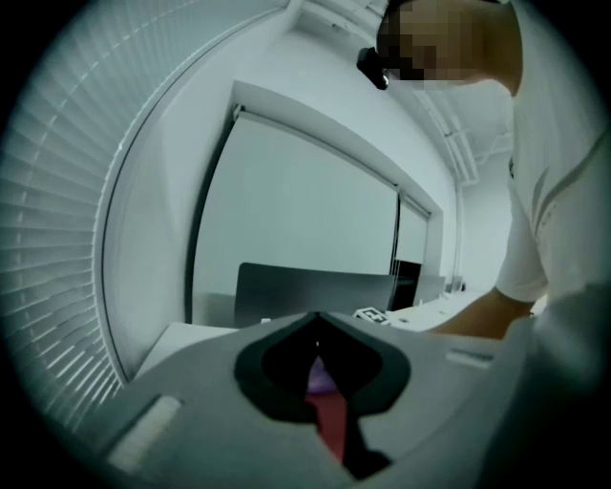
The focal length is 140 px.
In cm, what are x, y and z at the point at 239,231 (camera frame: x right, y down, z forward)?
(-31.4, -4.9, 60.1)

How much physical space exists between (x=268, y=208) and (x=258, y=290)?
38.3cm

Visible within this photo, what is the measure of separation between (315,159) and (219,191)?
0.549m

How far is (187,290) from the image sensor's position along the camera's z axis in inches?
21.85

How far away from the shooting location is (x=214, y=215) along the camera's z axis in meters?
0.550

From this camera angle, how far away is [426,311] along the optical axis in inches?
34.87

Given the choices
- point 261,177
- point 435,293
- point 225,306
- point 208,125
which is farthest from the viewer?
point 435,293

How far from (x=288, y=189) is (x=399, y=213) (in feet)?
3.612

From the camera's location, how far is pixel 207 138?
44.4 centimetres

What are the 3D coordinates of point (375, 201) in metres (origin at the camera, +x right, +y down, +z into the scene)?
(0.496, -0.314, 1.012)

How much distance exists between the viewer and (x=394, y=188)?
1.144 meters

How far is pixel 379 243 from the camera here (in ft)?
3.394

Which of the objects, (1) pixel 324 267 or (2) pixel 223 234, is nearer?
(2) pixel 223 234

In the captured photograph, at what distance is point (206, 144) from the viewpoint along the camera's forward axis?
0.459 m

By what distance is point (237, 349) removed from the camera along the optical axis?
0.187ft

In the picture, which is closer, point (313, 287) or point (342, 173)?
point (313, 287)

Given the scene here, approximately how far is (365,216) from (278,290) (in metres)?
0.766

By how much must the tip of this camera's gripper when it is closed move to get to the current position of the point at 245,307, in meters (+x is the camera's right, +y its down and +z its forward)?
(-0.226, 0.166, 0.333)

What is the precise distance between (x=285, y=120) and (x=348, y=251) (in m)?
0.883

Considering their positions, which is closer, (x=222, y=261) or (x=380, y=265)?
(x=222, y=261)

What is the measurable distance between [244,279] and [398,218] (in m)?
1.356

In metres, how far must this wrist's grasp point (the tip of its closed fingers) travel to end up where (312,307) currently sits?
0.493

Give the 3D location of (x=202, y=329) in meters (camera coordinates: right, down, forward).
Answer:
(-0.364, 0.295, 0.381)

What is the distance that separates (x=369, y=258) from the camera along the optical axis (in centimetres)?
98.4

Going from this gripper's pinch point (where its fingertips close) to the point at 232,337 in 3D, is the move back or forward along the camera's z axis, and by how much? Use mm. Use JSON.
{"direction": "back", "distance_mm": 43}

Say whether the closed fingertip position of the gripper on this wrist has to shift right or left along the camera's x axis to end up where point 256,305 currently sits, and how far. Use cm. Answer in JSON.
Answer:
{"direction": "left", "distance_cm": 19.3}

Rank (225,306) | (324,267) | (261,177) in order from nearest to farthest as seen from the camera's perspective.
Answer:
(225,306) < (261,177) < (324,267)
